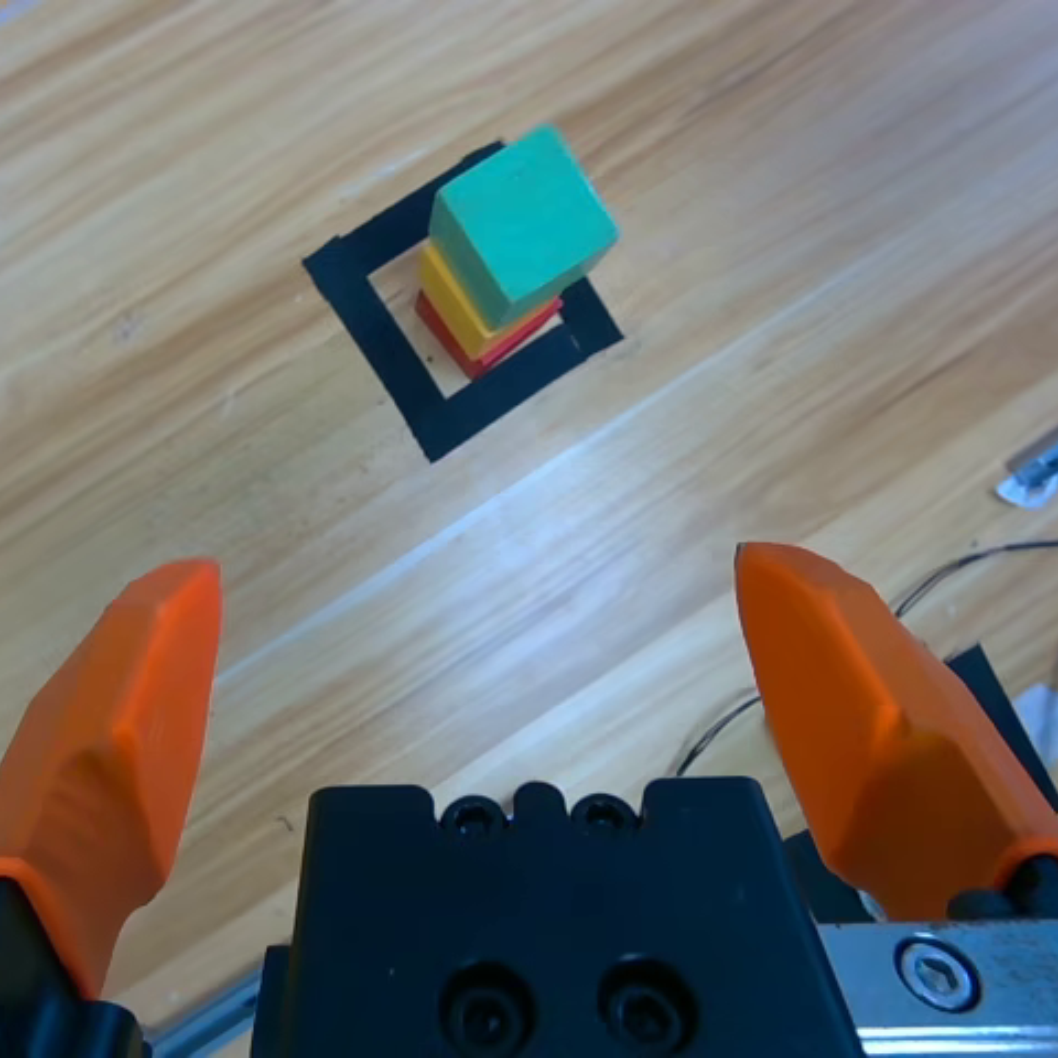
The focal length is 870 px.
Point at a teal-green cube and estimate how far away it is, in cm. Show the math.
Pixel: (521, 225)
Opposite edges: (452, 270), (590, 184)
Size in the image = √((590 - 452)² + (270 - 184)²) = 163 px
Physical size ≈ 5.0 cm
Depth = focal length · physical size / size in the image = 870 · 5.0 / 163 = 26.7 cm
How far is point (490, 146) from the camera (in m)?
0.376
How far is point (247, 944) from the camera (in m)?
0.371
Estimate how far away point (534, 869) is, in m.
0.073
